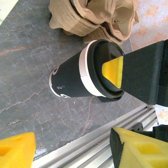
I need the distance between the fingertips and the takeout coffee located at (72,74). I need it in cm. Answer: 12.5 cm
